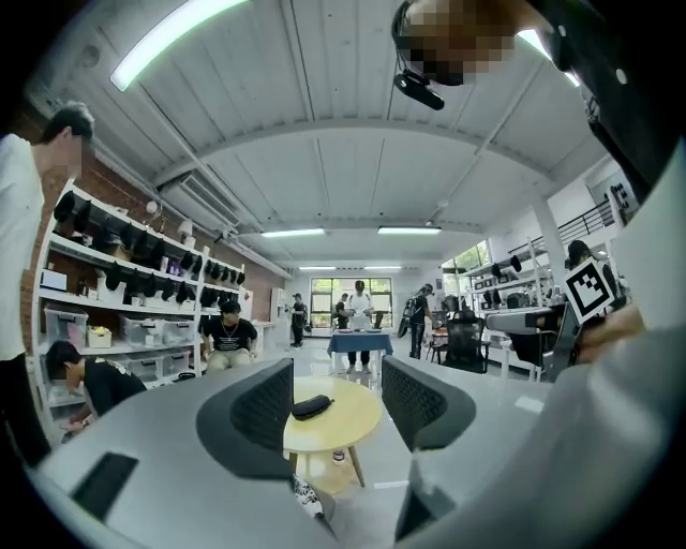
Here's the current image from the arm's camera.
Does point (x=195, y=288) fall at a range of less than 3 m from the camera?
yes
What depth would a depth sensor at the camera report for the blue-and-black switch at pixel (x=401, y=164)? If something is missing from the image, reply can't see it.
can't see it
Give the pixel coordinates of any case. If something is missing from the image, reply can't see it.
(x=311, y=406)
Which object has the greater depth, point (x=280, y=294) or point (x=236, y=331)?
point (x=280, y=294)
